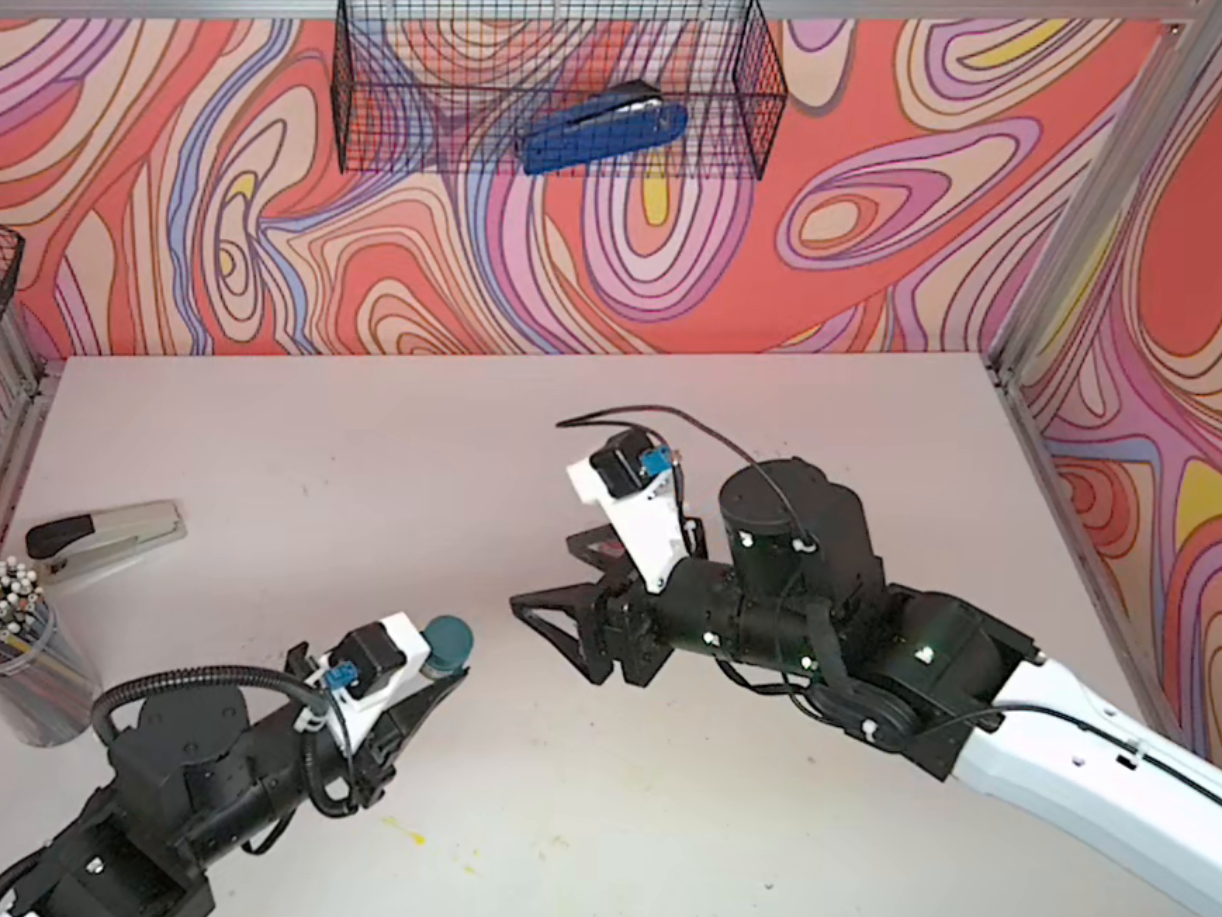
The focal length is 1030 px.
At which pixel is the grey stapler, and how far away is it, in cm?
(127, 532), 104.9 cm
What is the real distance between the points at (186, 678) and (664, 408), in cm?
26.6
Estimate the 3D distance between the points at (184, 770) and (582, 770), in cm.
47.7
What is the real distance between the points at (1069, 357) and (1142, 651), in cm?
33.1
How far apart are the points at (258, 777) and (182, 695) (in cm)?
6.4
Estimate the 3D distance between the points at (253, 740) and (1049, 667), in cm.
40.0
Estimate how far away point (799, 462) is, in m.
0.57
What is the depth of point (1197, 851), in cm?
43.9
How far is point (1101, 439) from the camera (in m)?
1.08
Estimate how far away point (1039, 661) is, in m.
0.51
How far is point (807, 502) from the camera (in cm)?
52.8
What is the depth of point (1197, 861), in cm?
44.3
